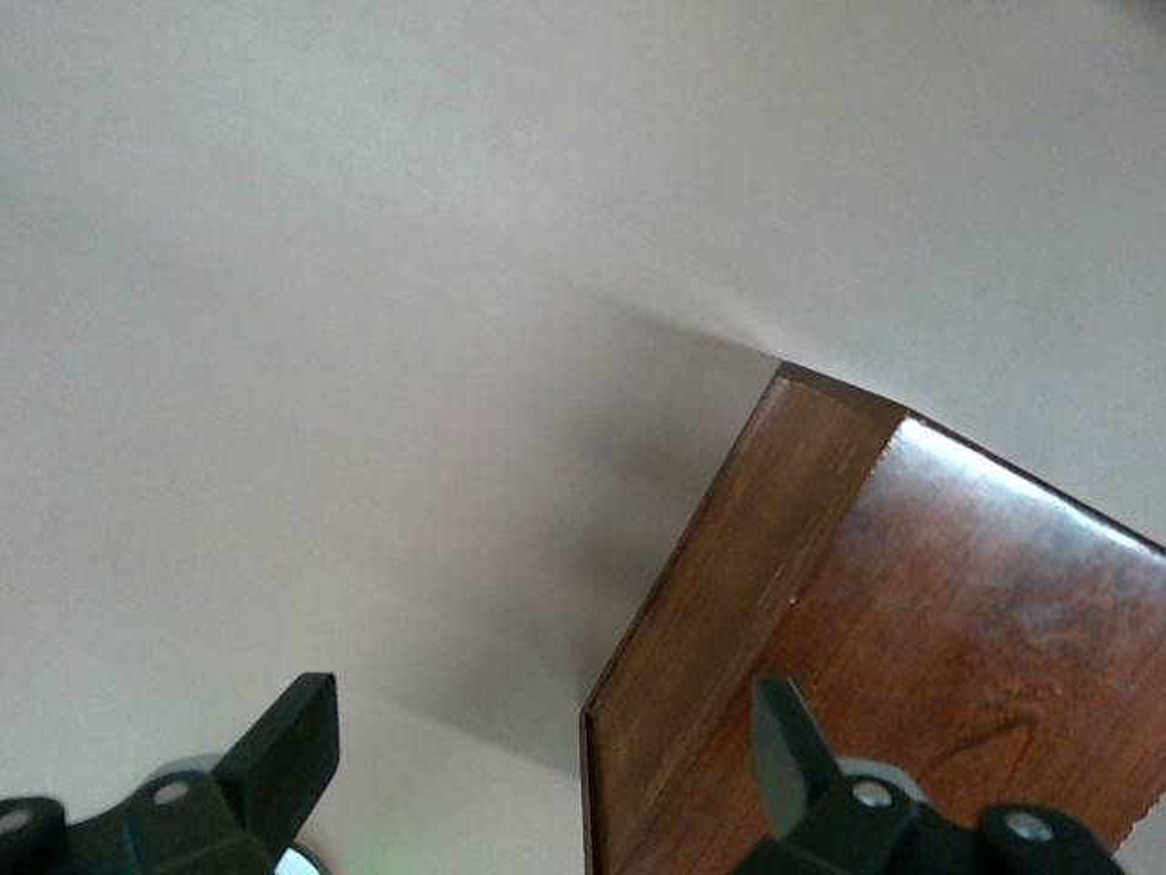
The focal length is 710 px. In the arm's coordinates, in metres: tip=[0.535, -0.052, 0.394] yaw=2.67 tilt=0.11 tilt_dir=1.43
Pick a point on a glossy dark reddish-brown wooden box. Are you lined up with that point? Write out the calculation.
Glossy dark reddish-brown wooden box: pixel (966, 624)
Spot straight below the gripper: (556, 426)
Error right in the picture ≈ 0.219 m
Error up in the picture ≈ -0.077 m
Picture right, in the arm's axes = (cos(yaw), sin(yaw)) = (cos(2.67), sin(2.67)) = (-0.891, 0.454)
Picture up, in the arm's axes = (-sin(yaw), cos(yaw)) = (-0.454, -0.891)
Move = error right × picture right + error up × picture up = 0.219 × (-0.891, 0.454) + (-0.077) × (-0.454, -0.891) = (-0.160, 0.168) m
New position = tip + move = (0.535, -0.052) + (-0.160, 0.168) = (0.375, 0.116) m
Length of the move = √((-0.160)² + 0.168²) = 0.232 m
Lined up (within 0.02 m)? 0.232 ≥ 0.02, so no
